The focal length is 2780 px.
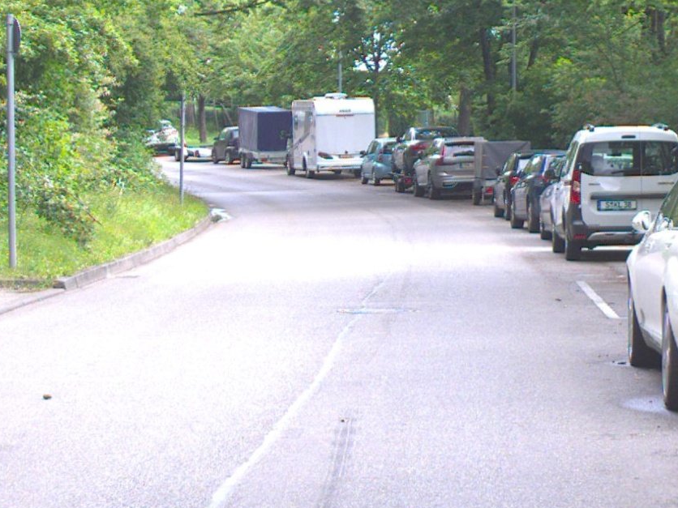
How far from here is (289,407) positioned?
16347 mm

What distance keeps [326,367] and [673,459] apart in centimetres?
578

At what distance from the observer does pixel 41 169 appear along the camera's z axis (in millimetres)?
35708

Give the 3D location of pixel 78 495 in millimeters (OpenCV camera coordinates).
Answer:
(-1149, 1057, 12283)

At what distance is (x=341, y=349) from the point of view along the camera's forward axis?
20.9 meters

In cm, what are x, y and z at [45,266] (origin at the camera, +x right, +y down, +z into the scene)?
(-325, 13, 3072)

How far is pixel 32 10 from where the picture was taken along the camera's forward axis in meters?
32.8

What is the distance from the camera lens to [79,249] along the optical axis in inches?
1292

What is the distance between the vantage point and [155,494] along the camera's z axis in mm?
12309

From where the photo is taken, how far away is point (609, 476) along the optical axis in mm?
13004

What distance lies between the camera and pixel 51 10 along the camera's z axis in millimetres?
33567

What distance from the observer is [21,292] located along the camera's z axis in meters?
28.6

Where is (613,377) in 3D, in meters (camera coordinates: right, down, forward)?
(1.82, 0.81, 18.50)
